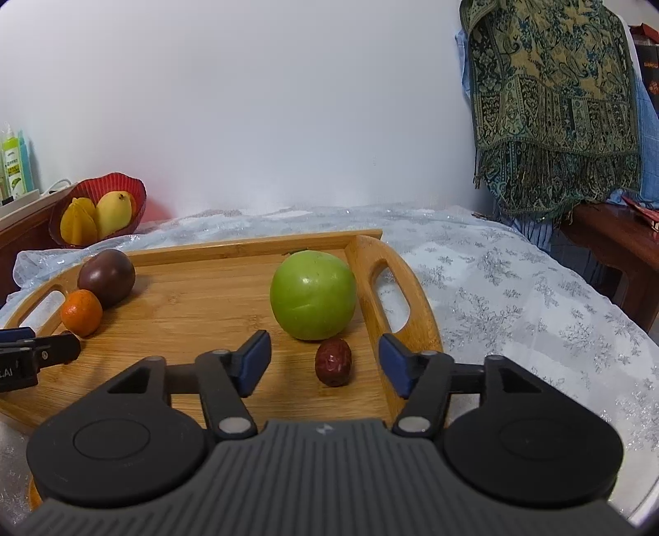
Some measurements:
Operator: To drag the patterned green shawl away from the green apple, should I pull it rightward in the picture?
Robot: yes
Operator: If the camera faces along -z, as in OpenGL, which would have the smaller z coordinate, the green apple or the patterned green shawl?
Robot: the patterned green shawl
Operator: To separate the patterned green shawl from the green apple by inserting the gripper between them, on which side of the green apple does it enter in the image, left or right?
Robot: right
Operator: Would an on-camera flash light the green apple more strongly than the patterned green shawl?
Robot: yes
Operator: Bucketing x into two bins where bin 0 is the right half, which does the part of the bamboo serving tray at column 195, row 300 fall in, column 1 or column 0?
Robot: column 1
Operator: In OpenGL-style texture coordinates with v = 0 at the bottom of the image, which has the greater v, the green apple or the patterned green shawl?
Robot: the patterned green shawl
